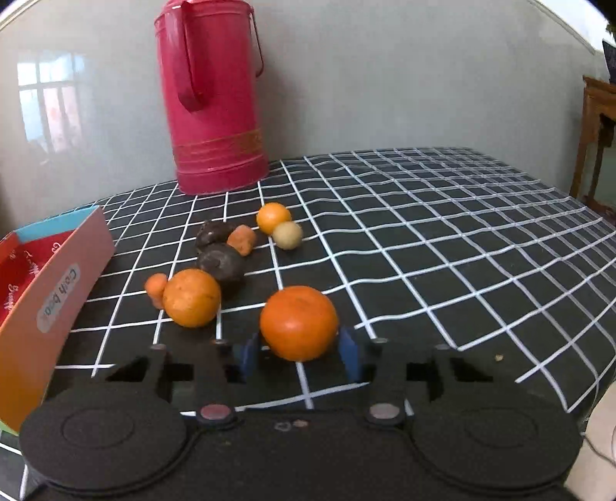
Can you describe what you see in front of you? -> I see a table covered with a dark cloth, with an orange fruit close to my gripper and several smaller round items behind it. A tall pinkish-red flask with a handle stands at the back near a pale wall, and part of a colourful box is on the left. A wooden piece of furniture is partly visible at the far right.
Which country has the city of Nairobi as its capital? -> Kenya
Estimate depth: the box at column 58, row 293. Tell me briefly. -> Approximately 16.3 centimetres.
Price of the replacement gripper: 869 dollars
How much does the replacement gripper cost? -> The replacement gripper costs 869 dollars.
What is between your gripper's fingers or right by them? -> A round orange fruit
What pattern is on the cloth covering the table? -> A white grid on black
